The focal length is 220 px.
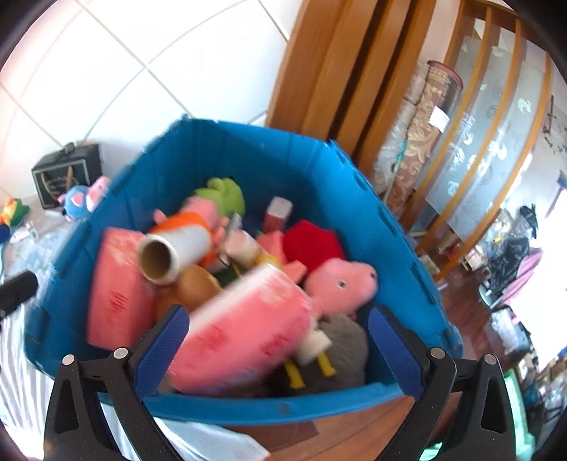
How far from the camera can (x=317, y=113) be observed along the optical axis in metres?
0.61

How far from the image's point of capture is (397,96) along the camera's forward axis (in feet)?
2.02

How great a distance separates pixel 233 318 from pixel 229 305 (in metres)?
0.01

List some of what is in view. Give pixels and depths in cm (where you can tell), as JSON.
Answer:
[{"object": "pink pig plush", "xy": [340, 287], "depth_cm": 29.1}, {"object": "green plush", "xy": [220, 195], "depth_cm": 47.5}, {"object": "pink tissue pack", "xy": [245, 330], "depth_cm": 13.8}, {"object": "cardboard tube", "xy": [170, 255]}]

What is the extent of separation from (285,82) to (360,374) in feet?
2.39

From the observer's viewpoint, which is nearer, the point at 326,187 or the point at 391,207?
the point at 326,187

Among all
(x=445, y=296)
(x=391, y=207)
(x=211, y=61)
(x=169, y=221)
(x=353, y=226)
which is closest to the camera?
(x=169, y=221)

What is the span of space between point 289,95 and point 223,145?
11.15 inches

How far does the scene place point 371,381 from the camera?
0.783 ft

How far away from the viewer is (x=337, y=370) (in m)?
0.22

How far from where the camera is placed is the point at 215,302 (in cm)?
15.5

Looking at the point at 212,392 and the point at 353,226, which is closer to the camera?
the point at 212,392

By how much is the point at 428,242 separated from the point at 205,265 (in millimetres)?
1203

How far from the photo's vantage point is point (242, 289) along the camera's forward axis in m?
0.16

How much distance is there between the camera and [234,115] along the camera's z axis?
66.8cm

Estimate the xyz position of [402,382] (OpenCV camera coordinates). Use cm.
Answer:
(5.0, 5.7, 6.5)

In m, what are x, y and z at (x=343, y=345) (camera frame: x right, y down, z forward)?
(0.077, 0.125, 0.234)

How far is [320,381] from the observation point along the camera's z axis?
0.716 ft
